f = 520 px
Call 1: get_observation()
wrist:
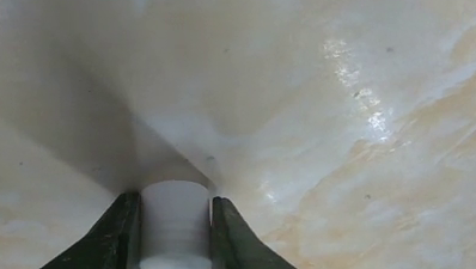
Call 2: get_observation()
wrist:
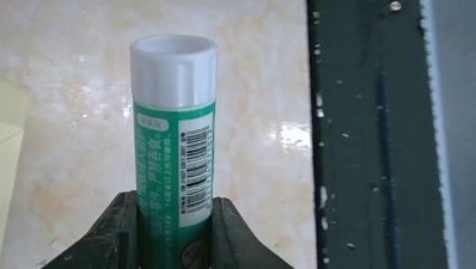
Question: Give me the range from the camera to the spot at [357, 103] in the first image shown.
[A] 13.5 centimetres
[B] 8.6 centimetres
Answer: A

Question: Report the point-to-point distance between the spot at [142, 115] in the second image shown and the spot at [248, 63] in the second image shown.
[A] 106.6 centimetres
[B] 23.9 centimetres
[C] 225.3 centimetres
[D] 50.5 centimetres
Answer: B

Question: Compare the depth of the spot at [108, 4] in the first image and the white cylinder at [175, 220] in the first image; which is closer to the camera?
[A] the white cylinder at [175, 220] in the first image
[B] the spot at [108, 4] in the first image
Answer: B

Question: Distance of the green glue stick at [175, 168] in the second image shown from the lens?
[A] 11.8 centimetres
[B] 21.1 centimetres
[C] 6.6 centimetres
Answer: A

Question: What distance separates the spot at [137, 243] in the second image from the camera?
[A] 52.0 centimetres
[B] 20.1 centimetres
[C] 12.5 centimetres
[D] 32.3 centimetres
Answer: C

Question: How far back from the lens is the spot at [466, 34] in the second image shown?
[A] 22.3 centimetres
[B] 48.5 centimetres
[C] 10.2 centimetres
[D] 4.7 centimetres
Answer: B

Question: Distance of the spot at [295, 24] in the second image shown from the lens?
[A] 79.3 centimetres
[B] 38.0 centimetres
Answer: B

